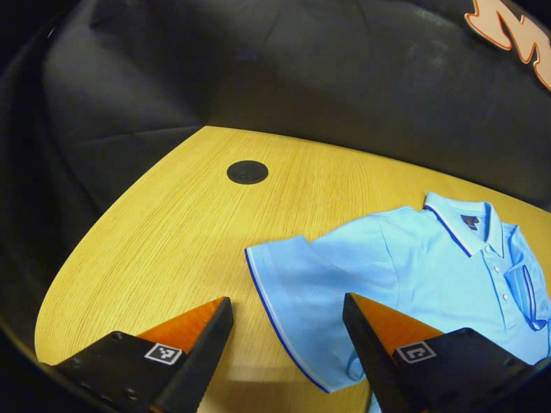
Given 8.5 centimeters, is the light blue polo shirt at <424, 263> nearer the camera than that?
no
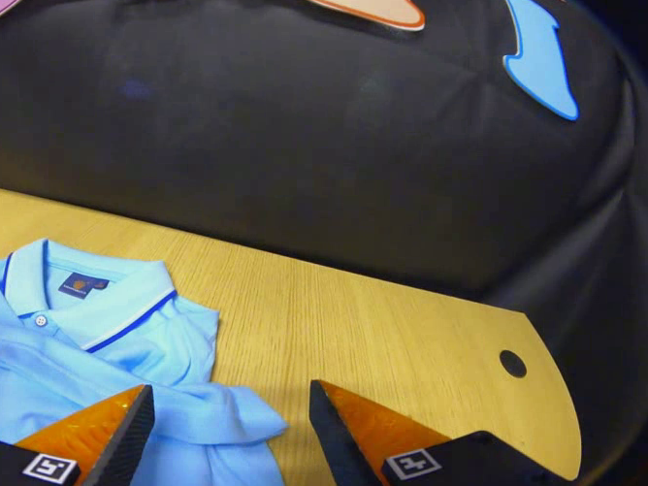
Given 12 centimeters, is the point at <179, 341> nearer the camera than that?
no
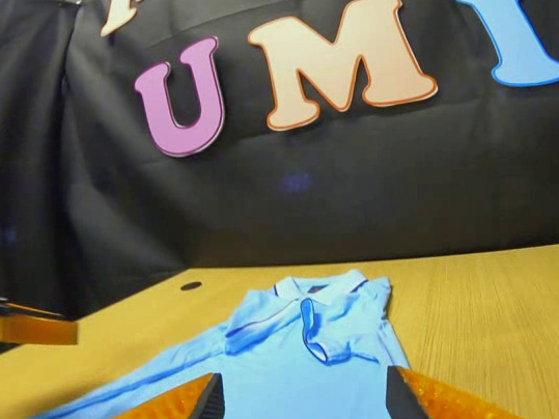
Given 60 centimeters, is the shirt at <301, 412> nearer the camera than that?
yes
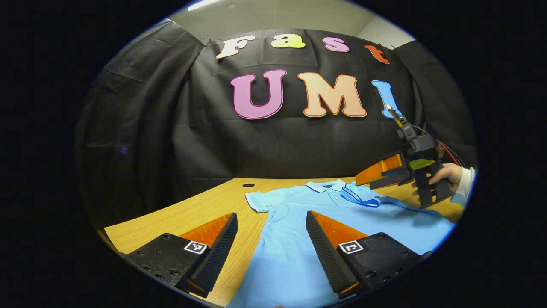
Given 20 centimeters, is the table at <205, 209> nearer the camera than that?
no
